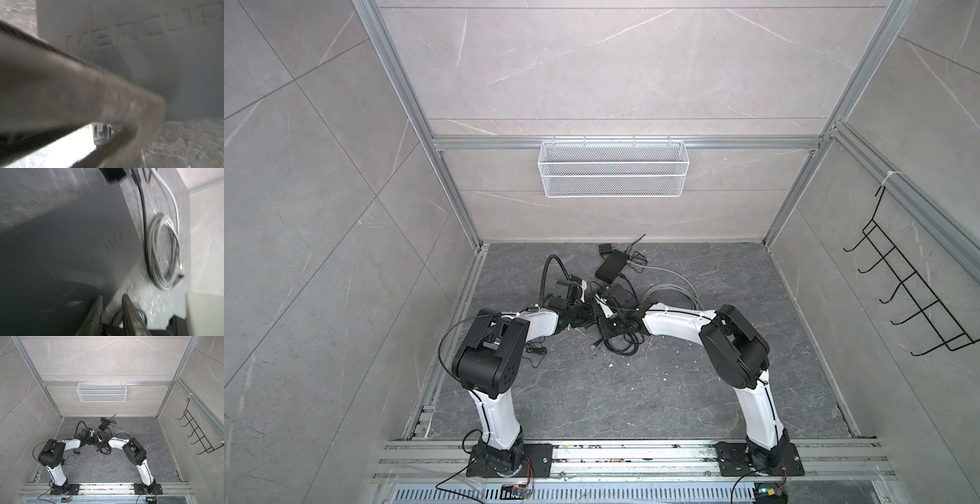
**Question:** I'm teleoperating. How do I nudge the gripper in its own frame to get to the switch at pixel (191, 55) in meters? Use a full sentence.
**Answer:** Measured from the fingertips in the gripper frame, the switch at pixel (191, 55) lies 0.050 meters right, 0.066 meters up and 0.013 meters forward.

